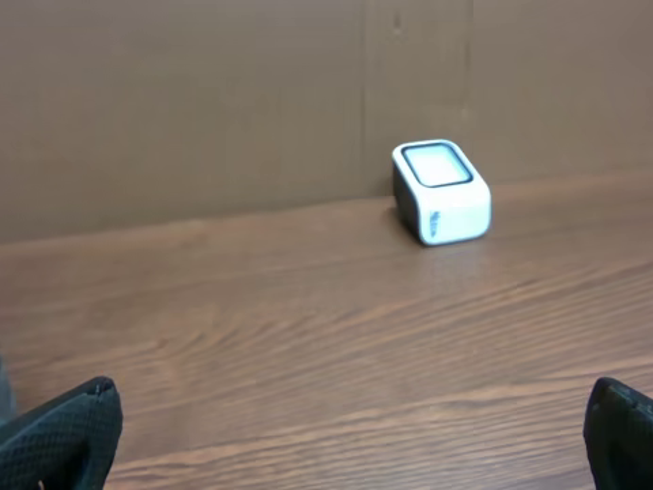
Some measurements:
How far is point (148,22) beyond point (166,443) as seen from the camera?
Around 8.7 in
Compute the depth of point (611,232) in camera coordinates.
Around 20.5 in
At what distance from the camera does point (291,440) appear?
Around 11.7 in
